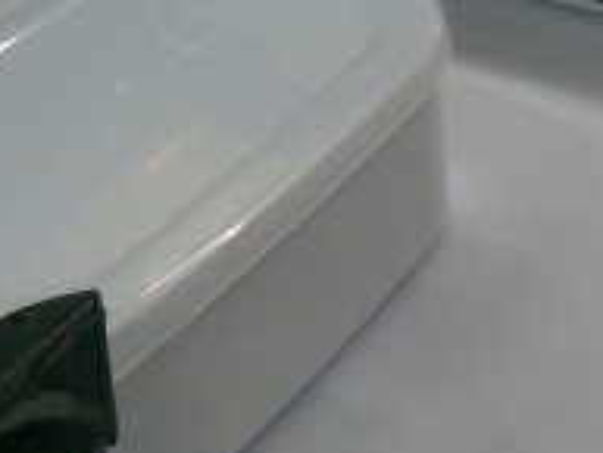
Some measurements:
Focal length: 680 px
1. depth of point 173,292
122 millimeters
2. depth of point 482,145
212 millimeters
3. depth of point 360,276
169 millimeters
